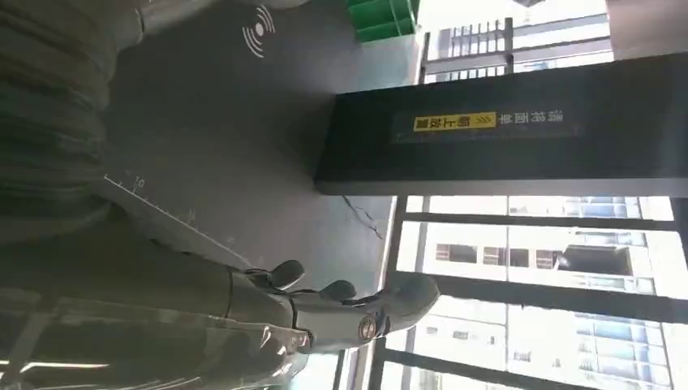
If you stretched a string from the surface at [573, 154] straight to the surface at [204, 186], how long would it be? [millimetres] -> 299 millimetres
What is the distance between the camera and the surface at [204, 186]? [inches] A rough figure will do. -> 10 inches
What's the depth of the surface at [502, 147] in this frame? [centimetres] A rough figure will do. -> 32 centimetres
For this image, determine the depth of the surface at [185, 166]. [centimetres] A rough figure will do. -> 24 centimetres
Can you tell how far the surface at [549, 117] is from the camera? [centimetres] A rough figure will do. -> 32 centimetres
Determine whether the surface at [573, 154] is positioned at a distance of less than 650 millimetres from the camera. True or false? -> true
